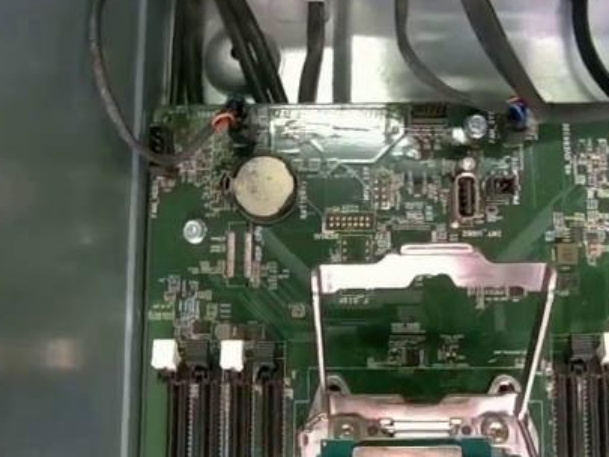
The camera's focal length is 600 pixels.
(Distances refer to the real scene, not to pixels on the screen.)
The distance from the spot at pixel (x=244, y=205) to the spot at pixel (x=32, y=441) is 3.6 inches.
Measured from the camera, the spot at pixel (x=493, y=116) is 7.9 inches away.
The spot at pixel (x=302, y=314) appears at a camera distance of 7.7 inches.
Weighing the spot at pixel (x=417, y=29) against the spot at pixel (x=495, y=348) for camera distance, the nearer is the spot at pixel (x=495, y=348).
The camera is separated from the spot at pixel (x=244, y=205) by 7.8 inches.
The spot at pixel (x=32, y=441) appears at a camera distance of 5.6 inches.
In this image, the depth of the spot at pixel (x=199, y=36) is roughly 9.1 inches.
